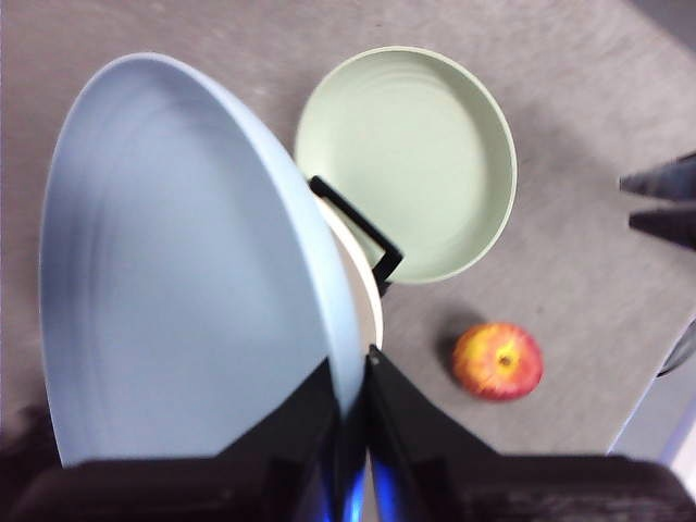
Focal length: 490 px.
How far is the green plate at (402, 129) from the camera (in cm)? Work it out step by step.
Actual size ≈ 19.3 cm
Opposite edges: (340, 65), (490, 246)
Size in the image = √((490 − 340)² + (246 − 65)²) = 235 px
Distance from the camera = focal length × actual size ÷ size in the image = 490 × 19.3 ÷ 235 = 40.2 cm
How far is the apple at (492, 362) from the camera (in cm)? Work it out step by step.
Actual size ≈ 8.1 cm
Opposite edges: (452, 362), (542, 362)
Size in the image = 542 − 452 = 90 px
Distance from the camera = focal length × actual size ÷ size in the image = 490 × 8.1 ÷ 90 = 44.1 cm
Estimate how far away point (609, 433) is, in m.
0.48
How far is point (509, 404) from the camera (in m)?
0.47
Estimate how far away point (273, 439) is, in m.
0.08
